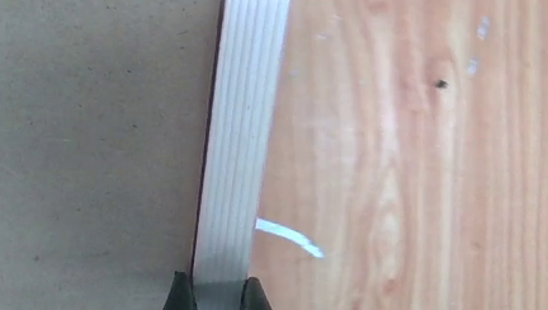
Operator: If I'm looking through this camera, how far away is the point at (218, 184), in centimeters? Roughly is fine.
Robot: 14 centimeters.
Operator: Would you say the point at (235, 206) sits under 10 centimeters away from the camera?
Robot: No.
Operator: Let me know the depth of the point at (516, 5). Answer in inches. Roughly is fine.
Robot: 7 inches.
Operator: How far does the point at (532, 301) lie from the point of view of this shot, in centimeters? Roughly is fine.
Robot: 20 centimeters.
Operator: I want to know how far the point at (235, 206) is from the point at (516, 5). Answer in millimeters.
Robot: 102 millimeters.
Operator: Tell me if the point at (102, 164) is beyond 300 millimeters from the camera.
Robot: No.
